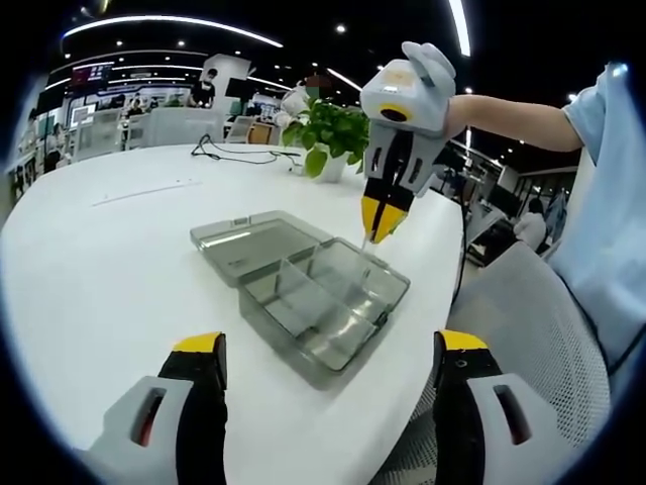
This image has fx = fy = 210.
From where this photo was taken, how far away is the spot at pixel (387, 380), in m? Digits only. 0.166
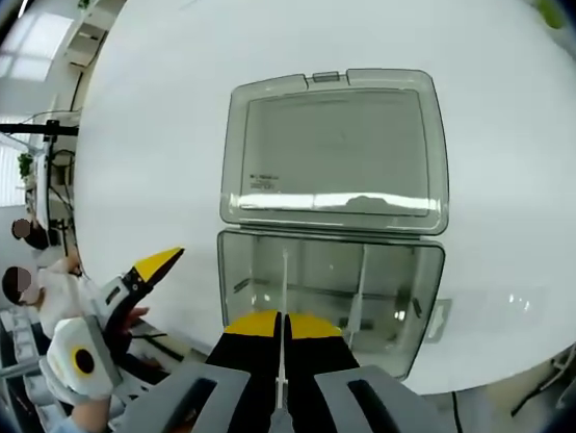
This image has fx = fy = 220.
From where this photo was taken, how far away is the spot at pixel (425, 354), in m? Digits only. 0.153
